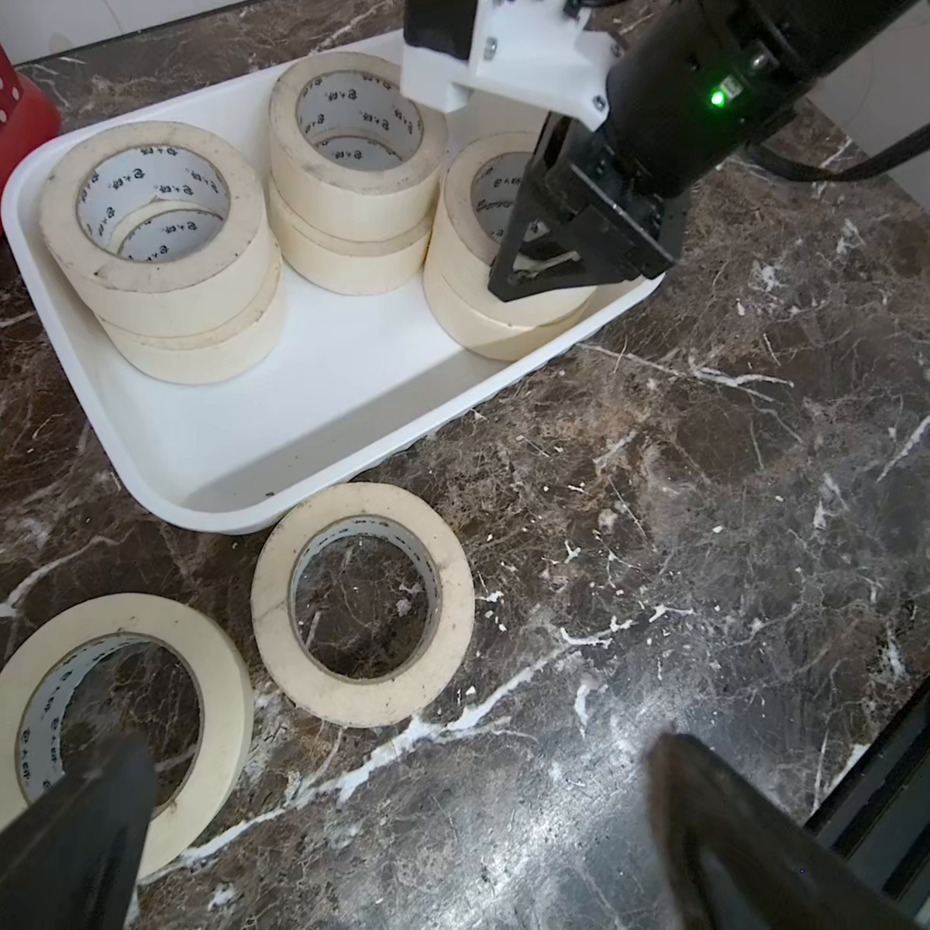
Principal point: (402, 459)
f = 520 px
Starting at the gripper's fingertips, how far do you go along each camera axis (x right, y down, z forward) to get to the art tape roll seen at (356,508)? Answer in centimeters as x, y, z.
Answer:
(-2.4, -2.8, 18.9)
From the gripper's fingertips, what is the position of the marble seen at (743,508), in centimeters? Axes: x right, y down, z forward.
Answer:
(23.5, -2.2, 26.2)
